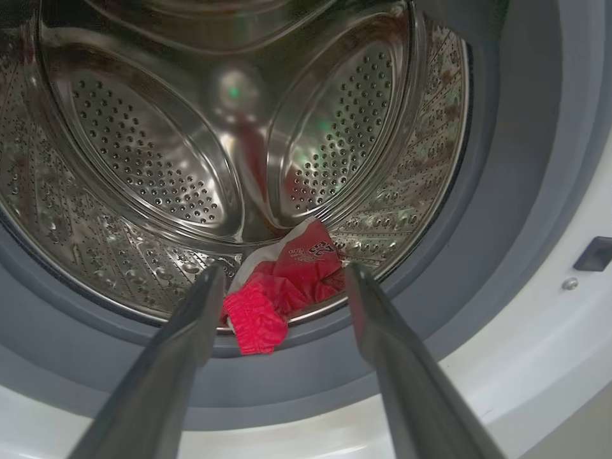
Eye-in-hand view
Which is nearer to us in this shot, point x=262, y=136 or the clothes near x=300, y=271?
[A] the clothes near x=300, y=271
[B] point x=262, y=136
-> A
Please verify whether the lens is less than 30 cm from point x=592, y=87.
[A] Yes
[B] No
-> A
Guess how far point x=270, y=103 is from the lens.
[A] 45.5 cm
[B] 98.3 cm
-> A
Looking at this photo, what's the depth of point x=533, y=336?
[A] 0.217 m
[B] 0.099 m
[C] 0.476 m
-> A
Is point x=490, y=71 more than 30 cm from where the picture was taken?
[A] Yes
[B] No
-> B
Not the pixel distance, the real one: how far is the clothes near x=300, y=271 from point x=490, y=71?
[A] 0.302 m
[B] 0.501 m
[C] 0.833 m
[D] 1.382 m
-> A
